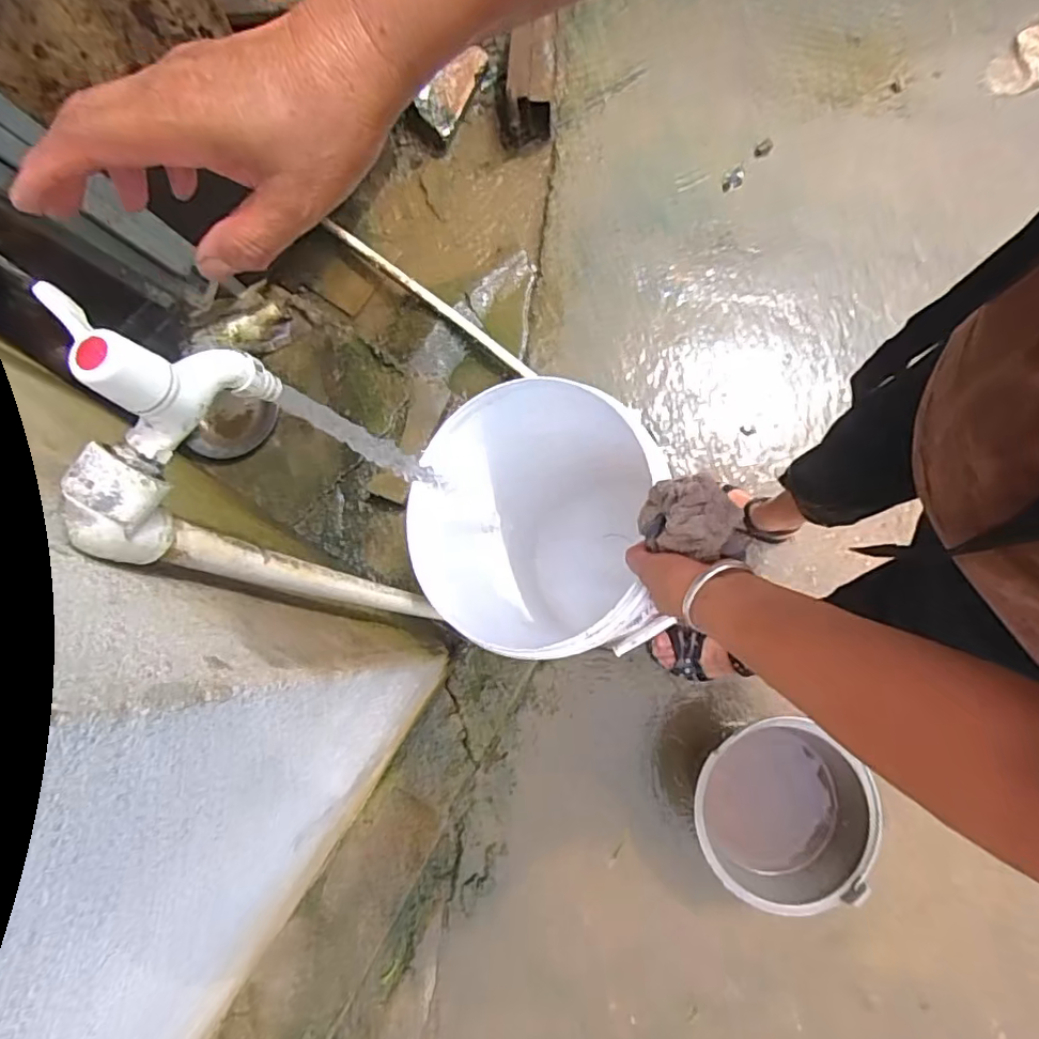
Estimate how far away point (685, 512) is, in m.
0.480
